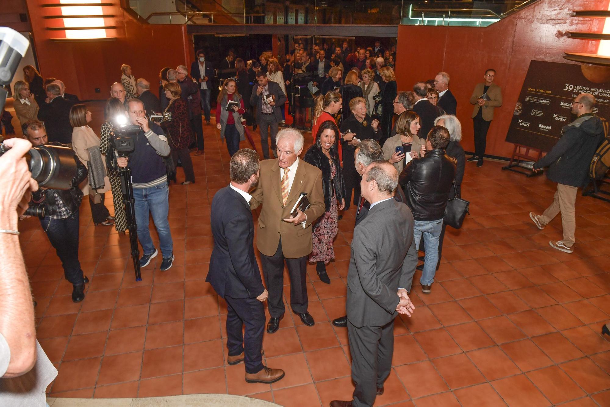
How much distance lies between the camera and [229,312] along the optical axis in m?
3.15

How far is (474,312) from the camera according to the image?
13.3 feet

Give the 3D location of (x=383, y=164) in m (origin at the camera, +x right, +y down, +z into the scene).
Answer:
(0.48, -0.24, 2.53)

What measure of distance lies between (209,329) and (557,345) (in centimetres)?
311

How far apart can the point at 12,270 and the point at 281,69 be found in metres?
9.92

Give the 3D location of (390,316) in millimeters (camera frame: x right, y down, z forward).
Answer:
(548, 721, 2656)

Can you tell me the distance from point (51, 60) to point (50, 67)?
0.73 ft

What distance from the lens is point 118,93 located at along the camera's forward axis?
6.33 metres

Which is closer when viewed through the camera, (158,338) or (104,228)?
(158,338)

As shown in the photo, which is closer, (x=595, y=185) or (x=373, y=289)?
(x=373, y=289)

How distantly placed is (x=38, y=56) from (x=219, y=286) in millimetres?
13123

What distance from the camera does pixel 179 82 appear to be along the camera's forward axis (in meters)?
8.12

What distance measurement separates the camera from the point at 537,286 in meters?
4.52

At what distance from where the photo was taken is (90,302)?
13.6 feet

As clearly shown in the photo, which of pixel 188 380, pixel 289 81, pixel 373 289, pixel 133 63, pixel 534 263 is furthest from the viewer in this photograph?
pixel 133 63

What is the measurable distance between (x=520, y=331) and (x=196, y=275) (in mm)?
3323

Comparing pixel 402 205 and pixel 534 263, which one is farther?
pixel 534 263

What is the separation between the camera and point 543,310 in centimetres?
413

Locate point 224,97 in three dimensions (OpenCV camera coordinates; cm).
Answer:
(-140, -185, 723)

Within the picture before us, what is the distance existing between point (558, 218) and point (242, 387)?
5.27 m

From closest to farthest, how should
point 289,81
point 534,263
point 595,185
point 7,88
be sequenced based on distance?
point 7,88, point 534,263, point 595,185, point 289,81

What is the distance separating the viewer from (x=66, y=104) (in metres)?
6.20

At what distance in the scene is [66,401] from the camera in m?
3.00
